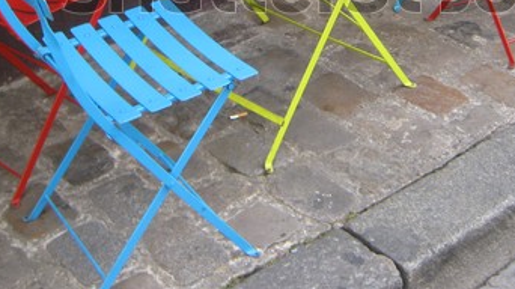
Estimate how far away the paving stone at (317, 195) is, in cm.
369.5
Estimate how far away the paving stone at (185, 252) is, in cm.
343.9
